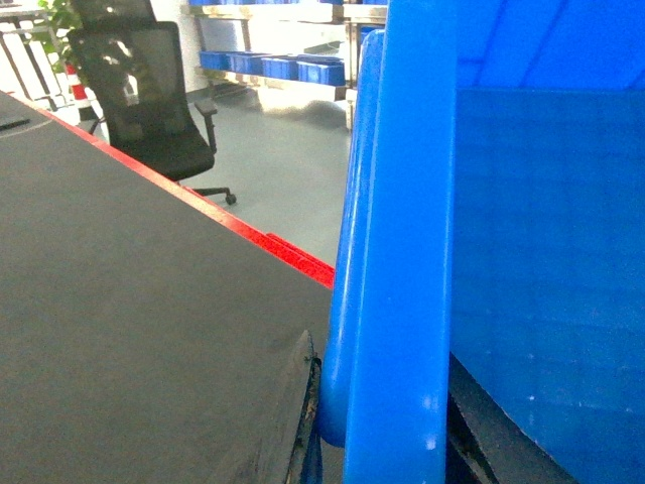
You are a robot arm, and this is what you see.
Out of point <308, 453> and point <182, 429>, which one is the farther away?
Point <182, 429> is further.
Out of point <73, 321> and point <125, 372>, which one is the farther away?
Point <73, 321> is further.
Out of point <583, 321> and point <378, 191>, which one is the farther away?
Point <583, 321> is further.
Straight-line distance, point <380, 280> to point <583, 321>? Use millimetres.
I'd say 198 millimeters.
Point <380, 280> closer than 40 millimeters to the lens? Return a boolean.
False
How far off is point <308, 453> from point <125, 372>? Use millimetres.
About 452 millimeters.
